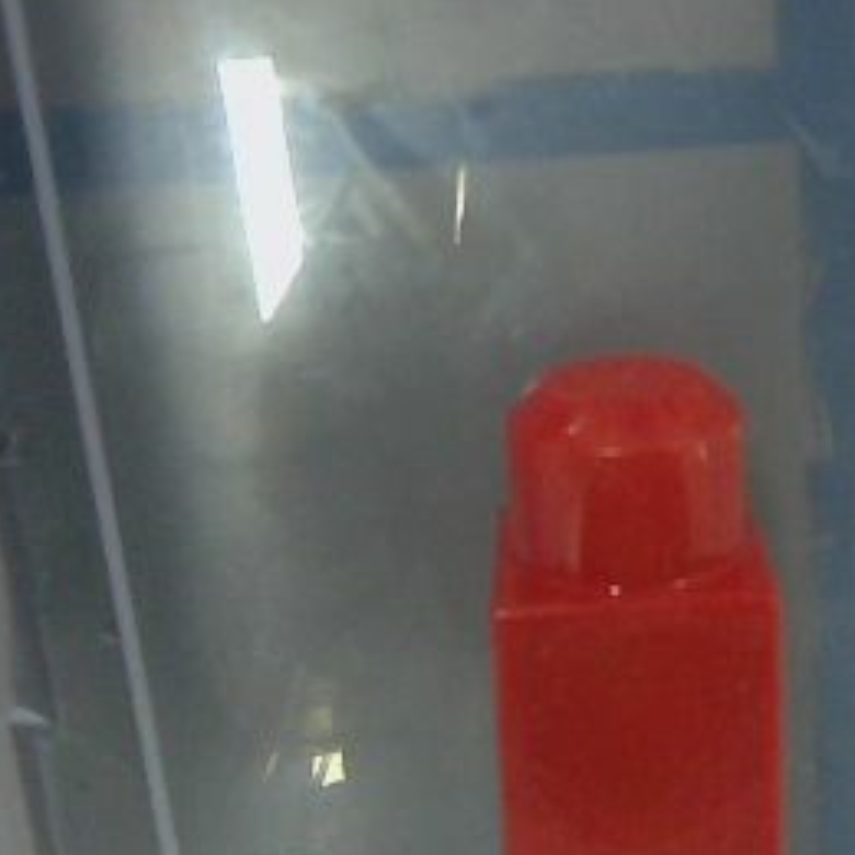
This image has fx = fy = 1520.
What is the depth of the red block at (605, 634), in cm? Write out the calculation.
True size ≈ 3.0 cm
Edges: (495, 640), (777, 627)
Size in pixels = sqrt((777 - 495)^2 + (640 - 627)^2) = 282 px
Distance = focal length * true size / size in pixels = 1520 * 3.0 / 282 = 16.2 cm
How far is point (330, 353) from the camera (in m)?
0.187
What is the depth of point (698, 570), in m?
0.163
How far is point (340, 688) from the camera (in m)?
0.199
